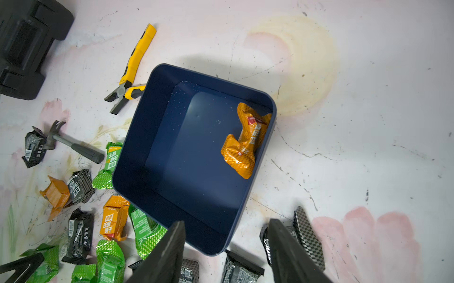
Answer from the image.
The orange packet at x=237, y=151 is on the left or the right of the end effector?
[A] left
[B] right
[B]
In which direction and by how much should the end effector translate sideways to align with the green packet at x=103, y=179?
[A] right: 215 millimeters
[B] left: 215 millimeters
[B]
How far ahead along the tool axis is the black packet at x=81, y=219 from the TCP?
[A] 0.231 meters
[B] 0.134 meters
[B]
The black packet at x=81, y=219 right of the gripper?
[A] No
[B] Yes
[A]
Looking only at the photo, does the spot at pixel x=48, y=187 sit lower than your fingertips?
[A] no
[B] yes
[A]
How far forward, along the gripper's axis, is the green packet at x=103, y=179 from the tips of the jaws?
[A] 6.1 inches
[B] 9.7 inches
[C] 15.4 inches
[A]
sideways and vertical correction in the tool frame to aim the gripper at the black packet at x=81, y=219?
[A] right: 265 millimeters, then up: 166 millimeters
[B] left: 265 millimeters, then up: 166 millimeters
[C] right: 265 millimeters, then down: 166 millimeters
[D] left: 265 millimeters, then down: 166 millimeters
[D]
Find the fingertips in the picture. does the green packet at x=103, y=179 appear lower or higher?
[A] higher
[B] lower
[A]
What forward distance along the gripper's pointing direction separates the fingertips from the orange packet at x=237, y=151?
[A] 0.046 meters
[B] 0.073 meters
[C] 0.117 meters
[C]
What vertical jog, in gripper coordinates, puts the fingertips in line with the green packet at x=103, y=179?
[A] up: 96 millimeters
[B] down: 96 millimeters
[B]
